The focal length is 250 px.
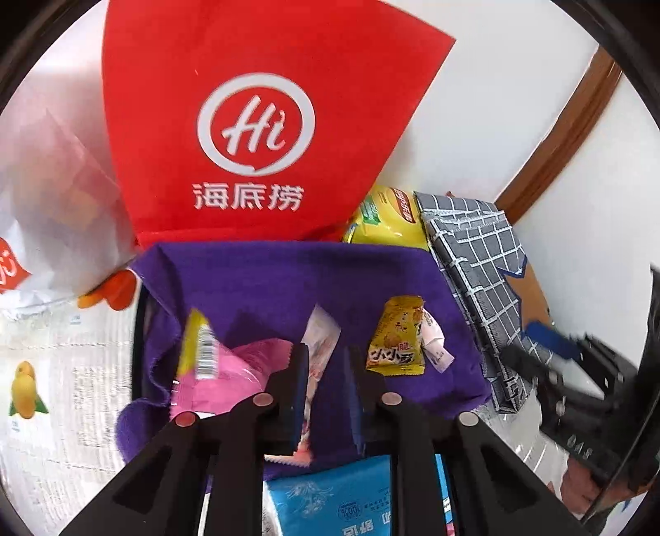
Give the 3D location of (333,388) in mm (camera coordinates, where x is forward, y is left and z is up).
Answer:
(216, -7, -92)

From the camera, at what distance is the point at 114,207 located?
17.9 cm

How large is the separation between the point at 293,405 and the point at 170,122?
0.180 metres

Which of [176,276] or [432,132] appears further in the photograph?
[432,132]

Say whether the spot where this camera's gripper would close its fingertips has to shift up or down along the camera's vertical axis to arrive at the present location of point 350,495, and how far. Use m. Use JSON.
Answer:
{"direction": "down", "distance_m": 0.098}

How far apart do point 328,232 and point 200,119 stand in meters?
0.171

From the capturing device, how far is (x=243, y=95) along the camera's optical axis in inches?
4.80

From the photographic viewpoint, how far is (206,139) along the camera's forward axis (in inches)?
5.58

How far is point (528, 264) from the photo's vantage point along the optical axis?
38.0 centimetres

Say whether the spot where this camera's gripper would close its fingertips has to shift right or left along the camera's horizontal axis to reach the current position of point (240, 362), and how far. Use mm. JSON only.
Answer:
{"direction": "left", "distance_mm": 51}

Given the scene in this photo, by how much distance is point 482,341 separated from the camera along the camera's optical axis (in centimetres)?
26.9

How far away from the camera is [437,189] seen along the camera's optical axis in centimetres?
41.7

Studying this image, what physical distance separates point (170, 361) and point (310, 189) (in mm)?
191

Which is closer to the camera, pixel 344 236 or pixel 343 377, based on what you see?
pixel 343 377

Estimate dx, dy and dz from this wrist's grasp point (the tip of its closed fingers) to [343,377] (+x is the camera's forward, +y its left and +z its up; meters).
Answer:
(0.094, -0.017, -0.050)

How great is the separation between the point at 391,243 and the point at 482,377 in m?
0.198

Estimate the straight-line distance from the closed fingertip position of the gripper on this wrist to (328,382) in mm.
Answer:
102

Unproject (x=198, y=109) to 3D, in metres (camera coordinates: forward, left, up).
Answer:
(0.119, 0.082, 0.115)

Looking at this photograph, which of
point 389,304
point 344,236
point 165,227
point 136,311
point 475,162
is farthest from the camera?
point 475,162

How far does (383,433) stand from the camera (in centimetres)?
6.7

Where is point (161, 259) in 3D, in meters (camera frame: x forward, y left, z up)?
(0.202, 0.155, 0.025)

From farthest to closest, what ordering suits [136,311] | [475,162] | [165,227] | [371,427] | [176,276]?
[475,162], [176,276], [165,227], [136,311], [371,427]

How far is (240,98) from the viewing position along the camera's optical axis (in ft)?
0.404

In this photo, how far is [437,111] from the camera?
0.267 m

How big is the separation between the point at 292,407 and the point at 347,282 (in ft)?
0.713

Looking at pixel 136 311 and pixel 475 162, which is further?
pixel 475 162

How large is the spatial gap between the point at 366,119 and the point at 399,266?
0.618ft
